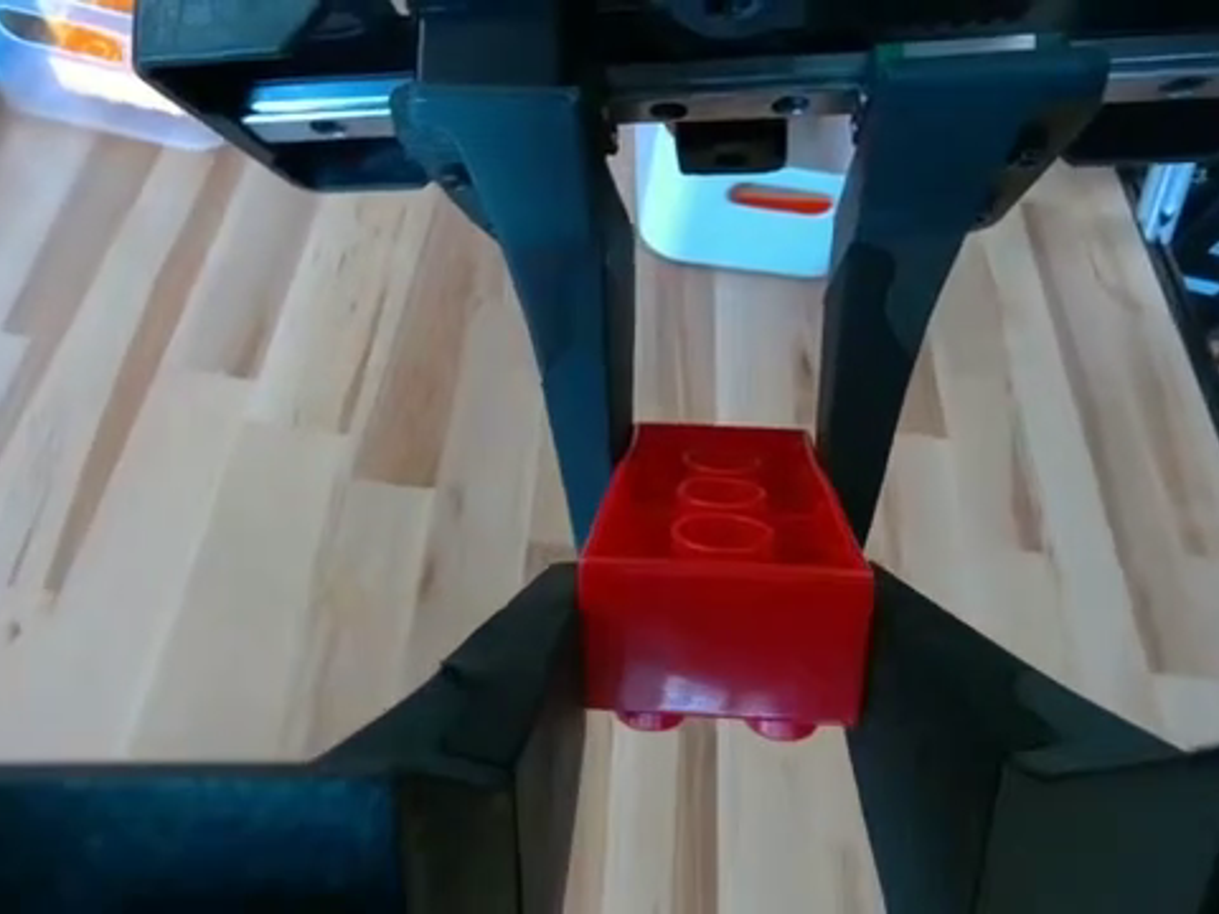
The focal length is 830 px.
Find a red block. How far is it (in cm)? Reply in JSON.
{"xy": [722, 567], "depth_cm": 9.0}
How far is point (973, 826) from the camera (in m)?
0.067
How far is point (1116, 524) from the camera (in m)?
0.436
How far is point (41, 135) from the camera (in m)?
0.422
